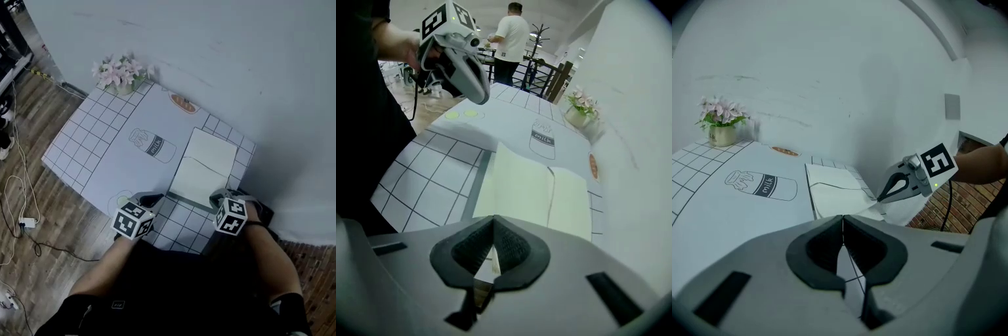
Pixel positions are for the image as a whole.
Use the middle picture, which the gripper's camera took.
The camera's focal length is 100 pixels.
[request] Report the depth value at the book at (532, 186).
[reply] 21.7 cm
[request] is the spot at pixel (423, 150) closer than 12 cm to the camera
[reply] no
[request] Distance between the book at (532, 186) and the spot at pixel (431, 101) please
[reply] 243.6 cm
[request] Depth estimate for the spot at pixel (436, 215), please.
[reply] 14.4 cm
